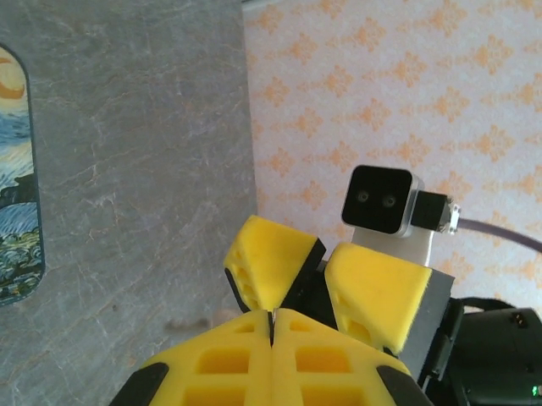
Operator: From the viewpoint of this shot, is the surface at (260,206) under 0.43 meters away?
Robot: Nope
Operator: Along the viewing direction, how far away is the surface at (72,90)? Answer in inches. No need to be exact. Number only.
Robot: 11
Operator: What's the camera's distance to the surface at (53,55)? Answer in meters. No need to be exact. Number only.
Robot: 0.27
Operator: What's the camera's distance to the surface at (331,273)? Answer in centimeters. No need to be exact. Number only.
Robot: 12
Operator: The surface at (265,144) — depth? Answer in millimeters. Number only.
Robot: 686
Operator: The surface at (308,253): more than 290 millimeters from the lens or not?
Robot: Nope
